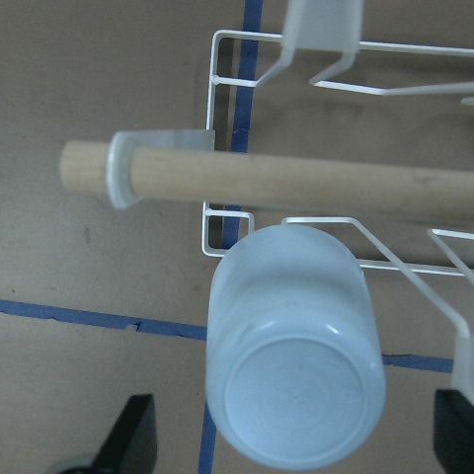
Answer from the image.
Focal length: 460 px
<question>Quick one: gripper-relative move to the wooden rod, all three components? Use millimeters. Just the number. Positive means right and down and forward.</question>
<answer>(29, -73, -41)</answer>
